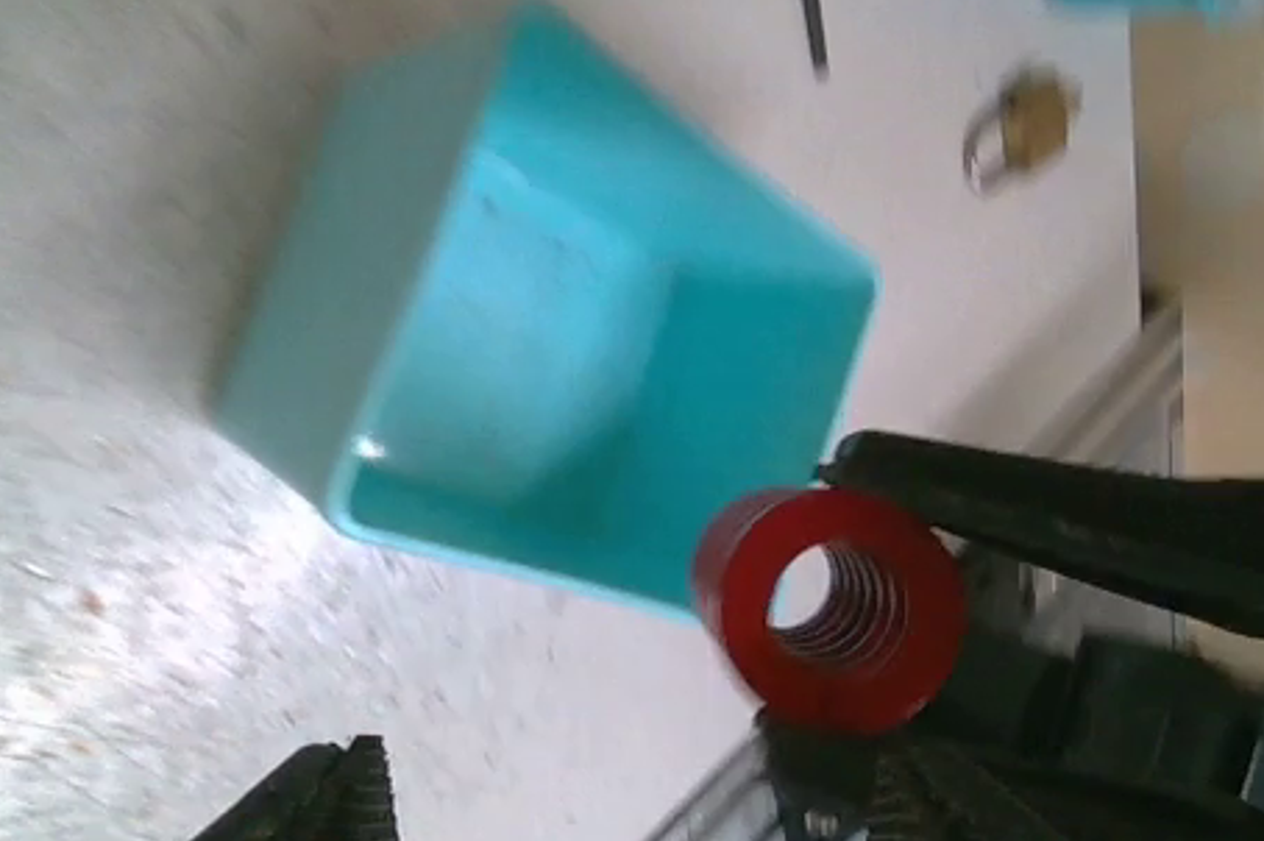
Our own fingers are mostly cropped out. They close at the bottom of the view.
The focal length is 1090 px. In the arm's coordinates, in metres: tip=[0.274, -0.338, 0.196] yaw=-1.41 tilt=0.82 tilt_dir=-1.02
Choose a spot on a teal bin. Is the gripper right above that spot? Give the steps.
Teal bin: pixel (547, 329)
Where the gripper would land: (32, 492)
Error right in the image ~ 0.138 m
Error up in the image ~ 0.026 m
Image right, in the arm's axes = (cos(yaw), sin(yaw)) = (cos(-1.41), sin(-1.41)) = (0.160, -0.987)
Image up, in the arm's axes = (-sin(yaw), cos(yaw)) = (0.987, 0.160)
Move = error right * image right + error up * image up = 0.138 * (0.160, -0.987) + 0.026 * (0.987, 0.160) = (0.048, -0.132) m
Goal = tip + move = (0.274, -0.338) + (0.048, -0.132) = (0.322, -0.470) m
Distance to move = sqrt(0.048**2 + (-0.132)**2) = 0.140 m
Lined up (within 0.02 m)? 0.140 >= 0.02, so no
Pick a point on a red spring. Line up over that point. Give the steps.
Red spring: pixel (856, 669)
Where the gripper would land: (32, 492)
Error right in the image ~ 0.031 m
Error up in the image ~ 0.004 m
Image right, in the arm's axes = (cos(yaw), sin(yaw)) = (cos(-1.41), sin(-1.41)) = (0.160, -0.987)
Image up, in the arm's axes = (-sin(yaw), cos(yaw)) = (0.987, 0.160)
Move = error right * image right + error up * image up = 0.031 * (0.160, -0.987) + 0.004 * (0.987, 0.160) = (0.009, -0.030) m
Goal = tip + move = (0.274, -0.338) + (0.009, -0.030) = (0.283, -0.368) m
Distance to move = sqrt(0.009**2 + (-0.030)**2) = 0.031 m
Lined up before the move (within 0.02 m)? 0.031 >= 0.02, so no
